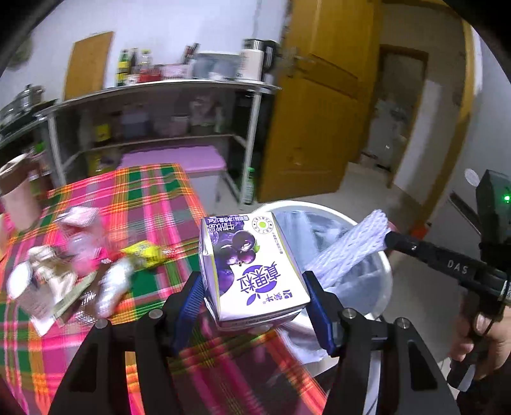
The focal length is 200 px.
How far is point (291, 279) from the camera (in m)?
0.100
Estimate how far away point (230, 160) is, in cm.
133.0
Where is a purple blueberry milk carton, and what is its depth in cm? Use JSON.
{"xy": [254, 286], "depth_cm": 9.6}
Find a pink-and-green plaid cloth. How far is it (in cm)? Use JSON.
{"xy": [245, 373], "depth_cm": 13.7}
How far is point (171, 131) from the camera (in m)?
0.970
